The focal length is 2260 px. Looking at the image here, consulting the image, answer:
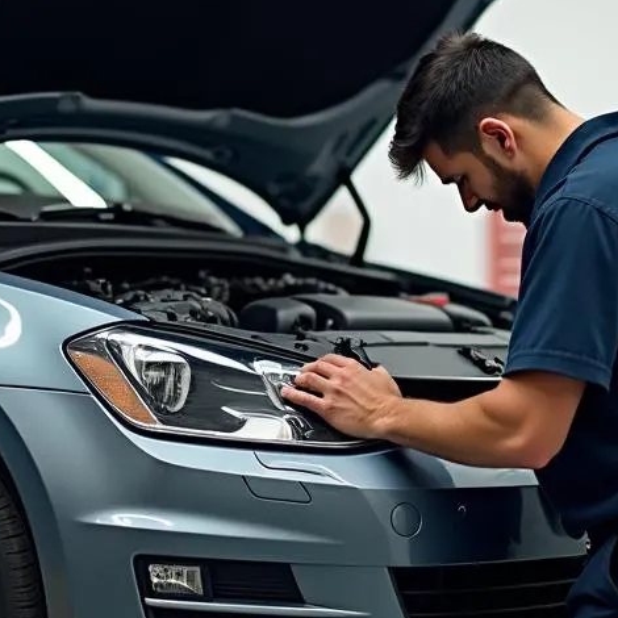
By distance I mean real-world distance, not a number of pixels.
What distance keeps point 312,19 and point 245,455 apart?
1.44m

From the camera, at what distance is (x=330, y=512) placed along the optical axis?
10.8ft

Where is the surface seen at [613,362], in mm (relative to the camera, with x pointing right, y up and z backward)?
(426, -75, -3160)

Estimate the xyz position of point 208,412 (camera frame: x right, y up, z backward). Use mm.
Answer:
(-150, -154, -3360)

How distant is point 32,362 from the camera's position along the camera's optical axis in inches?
131

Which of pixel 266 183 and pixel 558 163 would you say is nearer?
pixel 558 163

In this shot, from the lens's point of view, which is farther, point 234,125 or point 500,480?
point 234,125

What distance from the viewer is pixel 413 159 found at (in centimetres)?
340

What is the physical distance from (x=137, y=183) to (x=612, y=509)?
1.93 metres

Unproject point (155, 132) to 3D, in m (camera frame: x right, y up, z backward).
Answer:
(-0.31, 0.35, -4.50)

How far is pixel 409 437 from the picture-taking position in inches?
130

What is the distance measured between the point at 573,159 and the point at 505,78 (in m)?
0.16

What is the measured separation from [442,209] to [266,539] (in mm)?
10929

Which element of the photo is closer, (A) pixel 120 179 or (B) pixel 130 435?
(B) pixel 130 435

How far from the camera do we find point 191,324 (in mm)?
3486

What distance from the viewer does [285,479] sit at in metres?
3.29

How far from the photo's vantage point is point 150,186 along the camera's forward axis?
16.2 feet

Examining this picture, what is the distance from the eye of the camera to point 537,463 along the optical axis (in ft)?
10.5

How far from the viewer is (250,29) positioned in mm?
4437

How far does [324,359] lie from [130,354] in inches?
11.5

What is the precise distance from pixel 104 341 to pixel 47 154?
152 centimetres
